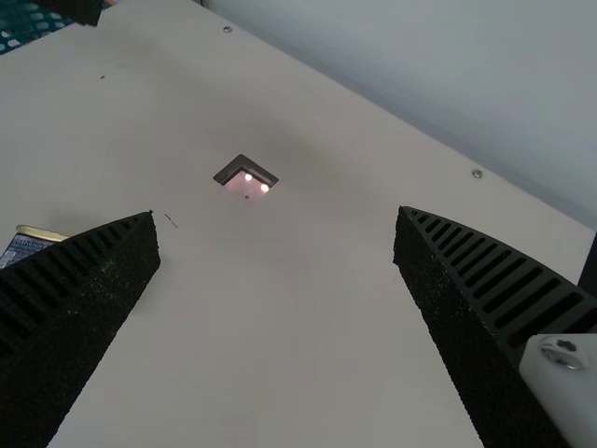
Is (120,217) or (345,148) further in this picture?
(345,148)

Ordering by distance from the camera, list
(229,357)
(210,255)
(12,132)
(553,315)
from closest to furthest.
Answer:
(553,315)
(229,357)
(210,255)
(12,132)

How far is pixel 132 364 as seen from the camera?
328 mm

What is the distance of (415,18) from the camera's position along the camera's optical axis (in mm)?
467

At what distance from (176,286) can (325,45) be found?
43.0 cm

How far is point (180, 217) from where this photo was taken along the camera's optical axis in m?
0.408

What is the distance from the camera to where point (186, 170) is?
1.445 ft

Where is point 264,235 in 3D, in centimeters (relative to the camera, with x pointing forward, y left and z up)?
(40.7, 3.9, -1.3)

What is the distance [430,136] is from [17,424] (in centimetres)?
52.6

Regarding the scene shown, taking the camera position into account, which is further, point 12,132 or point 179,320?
point 12,132

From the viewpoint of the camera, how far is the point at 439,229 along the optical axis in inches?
3.89

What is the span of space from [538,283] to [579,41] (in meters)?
0.445

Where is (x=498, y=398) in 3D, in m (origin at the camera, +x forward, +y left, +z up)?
(0.066, -0.036, -0.032)

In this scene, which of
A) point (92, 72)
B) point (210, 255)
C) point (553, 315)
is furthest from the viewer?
point (92, 72)

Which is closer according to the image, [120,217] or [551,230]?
[120,217]

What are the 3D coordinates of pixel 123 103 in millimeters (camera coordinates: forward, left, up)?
(484, 234, 160)

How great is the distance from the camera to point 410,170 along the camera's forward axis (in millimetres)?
476

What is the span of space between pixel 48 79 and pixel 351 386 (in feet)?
1.777

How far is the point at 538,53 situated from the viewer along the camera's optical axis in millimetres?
411

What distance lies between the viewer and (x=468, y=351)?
0.249ft

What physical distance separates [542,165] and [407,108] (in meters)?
0.202

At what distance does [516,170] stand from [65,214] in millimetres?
578

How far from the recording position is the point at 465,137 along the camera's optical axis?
53.0cm
